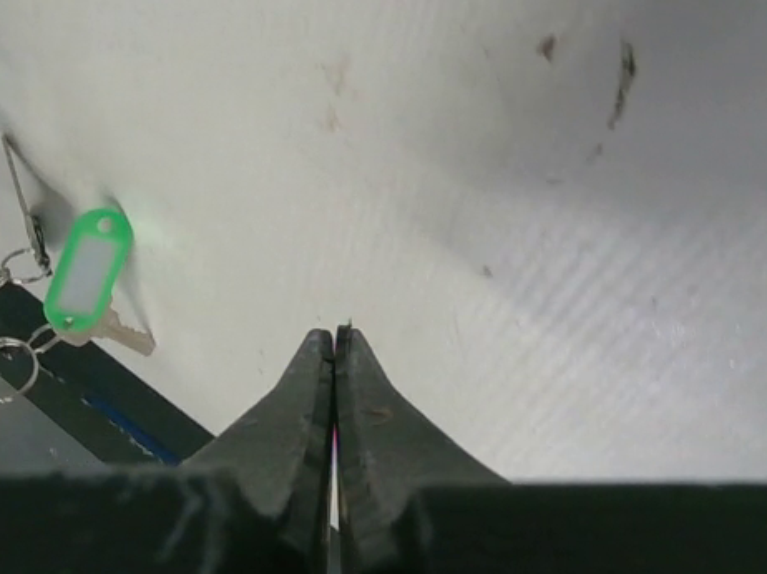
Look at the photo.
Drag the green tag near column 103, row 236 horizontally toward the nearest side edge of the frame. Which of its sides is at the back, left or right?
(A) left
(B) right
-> (B)
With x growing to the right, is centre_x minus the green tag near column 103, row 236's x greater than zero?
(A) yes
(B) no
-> (A)
